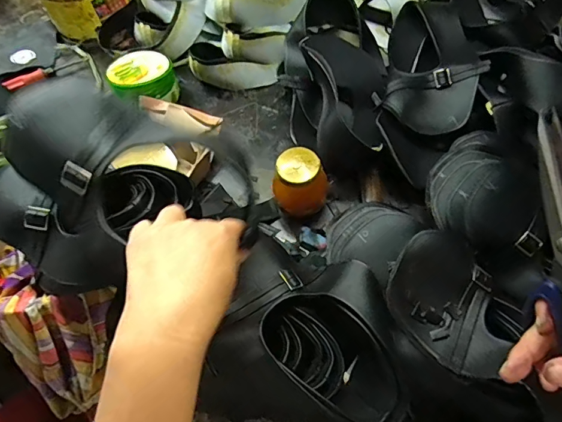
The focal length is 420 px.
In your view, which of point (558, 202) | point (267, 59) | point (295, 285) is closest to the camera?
point (558, 202)

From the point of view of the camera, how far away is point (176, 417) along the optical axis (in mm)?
232

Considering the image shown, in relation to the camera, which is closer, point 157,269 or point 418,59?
point 157,269

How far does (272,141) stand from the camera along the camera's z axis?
0.657 metres

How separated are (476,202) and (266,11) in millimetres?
479

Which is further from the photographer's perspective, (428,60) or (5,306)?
(428,60)

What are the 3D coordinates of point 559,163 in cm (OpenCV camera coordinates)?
(16.9, -2.9, 24.8)

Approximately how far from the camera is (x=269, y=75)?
71.4cm

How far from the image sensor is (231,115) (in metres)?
0.686

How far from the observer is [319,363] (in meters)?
0.401

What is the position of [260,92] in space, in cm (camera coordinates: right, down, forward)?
(-3.5, -20.3, 71.4)

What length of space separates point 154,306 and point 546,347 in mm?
265

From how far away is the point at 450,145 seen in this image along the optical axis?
571 mm

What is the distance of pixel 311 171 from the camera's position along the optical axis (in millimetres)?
514

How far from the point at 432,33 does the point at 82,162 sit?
0.549 m

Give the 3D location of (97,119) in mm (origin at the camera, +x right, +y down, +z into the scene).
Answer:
(-168, -84, 389)

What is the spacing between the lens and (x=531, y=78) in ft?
1.832

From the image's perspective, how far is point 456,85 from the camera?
59.8 cm

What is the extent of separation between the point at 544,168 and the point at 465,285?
0.643ft

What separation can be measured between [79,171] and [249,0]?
1.544ft

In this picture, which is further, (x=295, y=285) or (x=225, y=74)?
(x=225, y=74)

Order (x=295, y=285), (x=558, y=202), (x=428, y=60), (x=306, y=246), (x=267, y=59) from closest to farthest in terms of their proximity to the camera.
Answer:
(x=558, y=202), (x=295, y=285), (x=306, y=246), (x=428, y=60), (x=267, y=59)

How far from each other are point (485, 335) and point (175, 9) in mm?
704
